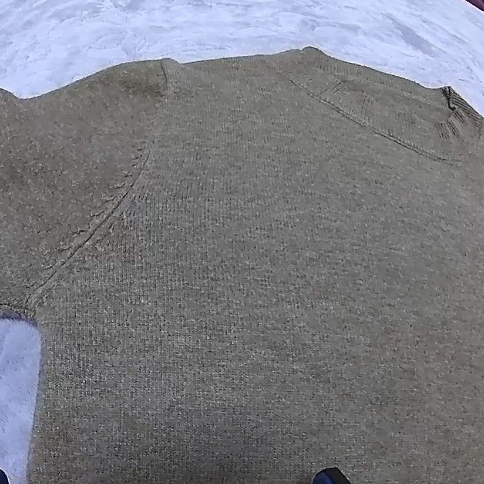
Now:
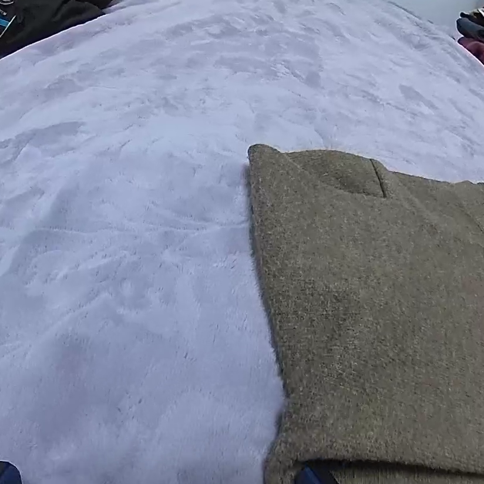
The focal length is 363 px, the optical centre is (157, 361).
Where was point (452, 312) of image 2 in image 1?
[222, 163]
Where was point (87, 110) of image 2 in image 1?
out of view
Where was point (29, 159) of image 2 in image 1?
out of view
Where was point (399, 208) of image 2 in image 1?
[180, 91]
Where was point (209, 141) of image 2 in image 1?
[23, 91]
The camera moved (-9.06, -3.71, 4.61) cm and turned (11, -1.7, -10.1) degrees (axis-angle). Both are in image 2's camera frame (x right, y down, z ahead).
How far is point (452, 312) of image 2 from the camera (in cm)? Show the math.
Match in image 1: (222, 163)
Lens distortion: too large to triangulate
Estimated depth ≈ 13.1 cm
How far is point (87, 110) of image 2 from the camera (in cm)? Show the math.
Match in image 1: out of view, so can't triangulate
Estimated depth ≈ 21.4 cm
